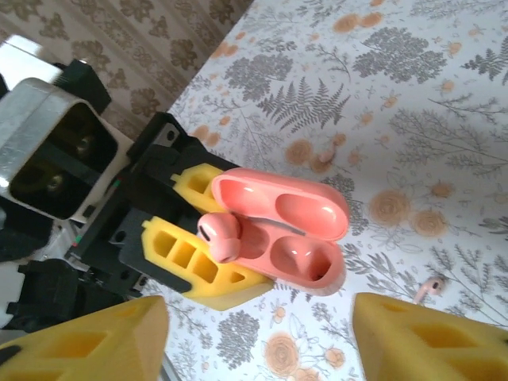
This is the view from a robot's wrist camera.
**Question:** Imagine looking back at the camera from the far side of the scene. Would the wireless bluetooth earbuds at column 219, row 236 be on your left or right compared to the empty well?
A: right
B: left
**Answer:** A

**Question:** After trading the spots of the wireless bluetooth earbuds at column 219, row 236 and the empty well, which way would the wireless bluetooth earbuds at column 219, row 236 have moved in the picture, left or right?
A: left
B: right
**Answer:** B

